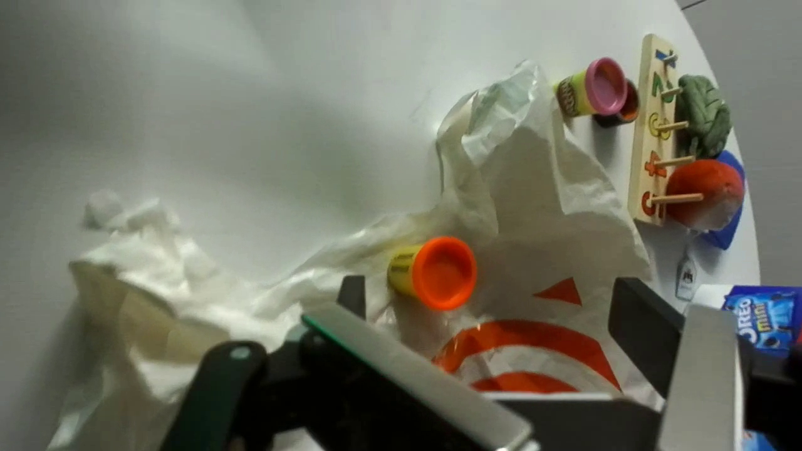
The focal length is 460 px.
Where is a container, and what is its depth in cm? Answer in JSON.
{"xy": [433, 273], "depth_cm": 32.0}
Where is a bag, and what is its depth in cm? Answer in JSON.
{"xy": [551, 232], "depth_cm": 37.1}
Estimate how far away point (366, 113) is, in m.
0.352
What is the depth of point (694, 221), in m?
0.523
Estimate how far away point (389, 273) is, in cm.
35.0
